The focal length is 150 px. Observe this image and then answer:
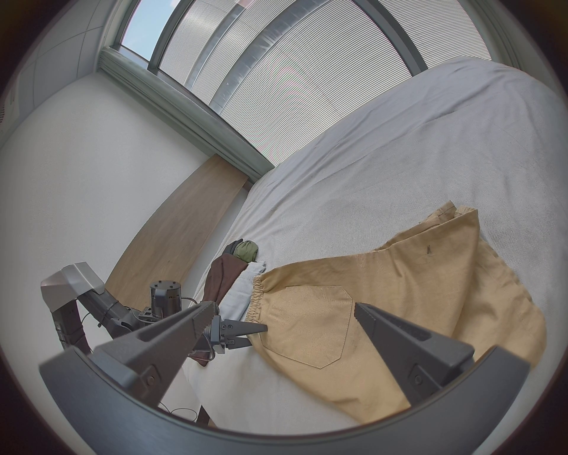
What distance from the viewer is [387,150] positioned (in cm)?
34.2

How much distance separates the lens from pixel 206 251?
3.142ft

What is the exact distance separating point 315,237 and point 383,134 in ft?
1.339

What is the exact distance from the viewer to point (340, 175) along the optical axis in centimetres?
44.0

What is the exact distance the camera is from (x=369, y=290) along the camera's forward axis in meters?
0.187

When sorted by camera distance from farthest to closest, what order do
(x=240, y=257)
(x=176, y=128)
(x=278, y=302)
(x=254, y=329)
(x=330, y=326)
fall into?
(x=176, y=128), (x=240, y=257), (x=278, y=302), (x=254, y=329), (x=330, y=326)

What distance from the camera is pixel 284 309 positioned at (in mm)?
246

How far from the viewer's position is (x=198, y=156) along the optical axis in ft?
3.929

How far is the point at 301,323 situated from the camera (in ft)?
0.699

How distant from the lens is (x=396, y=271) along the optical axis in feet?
0.551

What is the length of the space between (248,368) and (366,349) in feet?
0.833

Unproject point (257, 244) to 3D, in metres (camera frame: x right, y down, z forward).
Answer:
(-0.100, 0.064, 0.585)

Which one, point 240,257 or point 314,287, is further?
point 240,257

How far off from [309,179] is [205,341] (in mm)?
584

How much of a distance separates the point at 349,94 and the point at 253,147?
0.892 meters

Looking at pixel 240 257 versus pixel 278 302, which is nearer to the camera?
pixel 278 302

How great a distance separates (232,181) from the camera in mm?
1277

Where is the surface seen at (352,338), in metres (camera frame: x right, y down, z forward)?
(0.092, 0.147, 0.166)

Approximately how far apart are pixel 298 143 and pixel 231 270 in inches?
43.59

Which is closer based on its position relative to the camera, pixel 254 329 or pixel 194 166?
pixel 254 329

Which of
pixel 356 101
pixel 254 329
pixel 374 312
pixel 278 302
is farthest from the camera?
pixel 356 101

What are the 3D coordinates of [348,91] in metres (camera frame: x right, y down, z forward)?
(0.446, -0.928, 0.780)

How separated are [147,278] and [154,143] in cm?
105.5
